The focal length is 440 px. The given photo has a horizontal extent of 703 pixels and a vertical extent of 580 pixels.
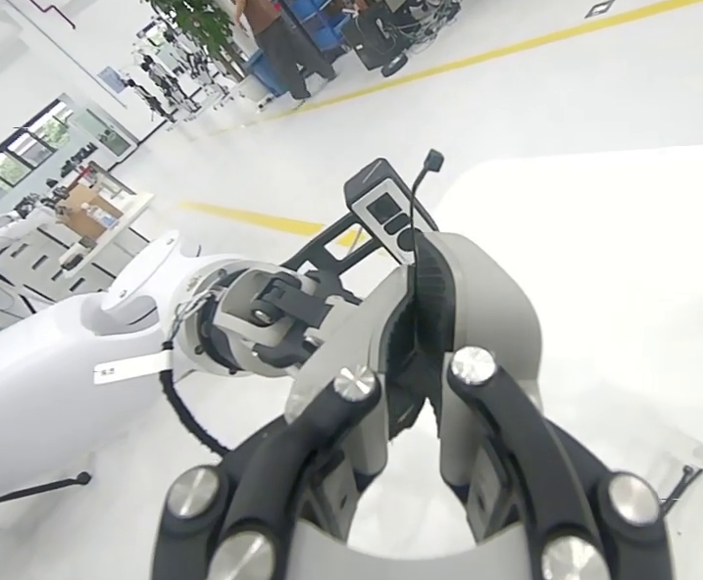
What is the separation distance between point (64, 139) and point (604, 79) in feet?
21.729

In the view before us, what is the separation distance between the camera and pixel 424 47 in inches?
132.69

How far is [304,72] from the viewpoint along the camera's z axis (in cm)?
482.4

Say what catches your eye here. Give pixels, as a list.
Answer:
- zip tie (430, 163)

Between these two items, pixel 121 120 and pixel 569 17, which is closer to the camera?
pixel 569 17

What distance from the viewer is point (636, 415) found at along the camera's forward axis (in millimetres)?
285

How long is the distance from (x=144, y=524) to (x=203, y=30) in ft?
16.073

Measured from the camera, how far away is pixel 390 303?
109 mm

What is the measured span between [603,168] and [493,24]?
294.0 centimetres

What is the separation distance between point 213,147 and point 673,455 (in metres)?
5.645

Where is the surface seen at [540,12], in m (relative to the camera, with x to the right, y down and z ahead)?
(1.173, -1.723, 2.440)

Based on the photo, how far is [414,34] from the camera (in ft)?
11.458

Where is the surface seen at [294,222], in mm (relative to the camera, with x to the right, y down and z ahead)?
(-322, -418, 2715)

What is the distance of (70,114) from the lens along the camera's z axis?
614.3cm

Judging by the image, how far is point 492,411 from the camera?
78 millimetres

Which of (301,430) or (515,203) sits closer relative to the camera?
(301,430)

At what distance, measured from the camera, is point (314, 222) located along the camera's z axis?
2.551 m

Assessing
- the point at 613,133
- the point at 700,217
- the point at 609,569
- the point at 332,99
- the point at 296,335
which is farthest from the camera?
the point at 332,99
